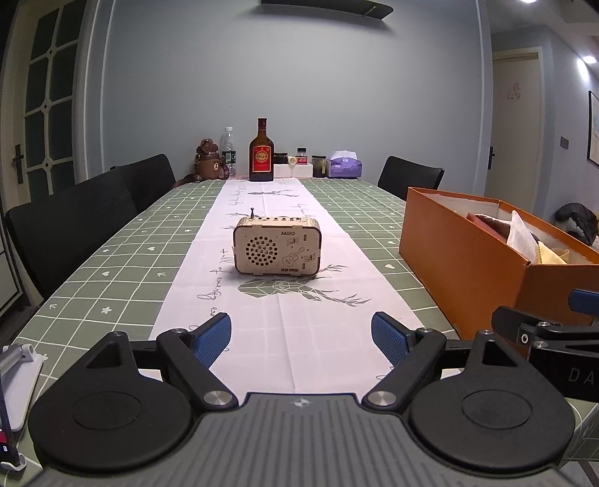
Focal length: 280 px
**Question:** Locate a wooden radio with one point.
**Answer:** x=277, y=245

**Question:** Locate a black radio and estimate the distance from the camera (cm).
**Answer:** I don't see the black radio anywhere in the frame.

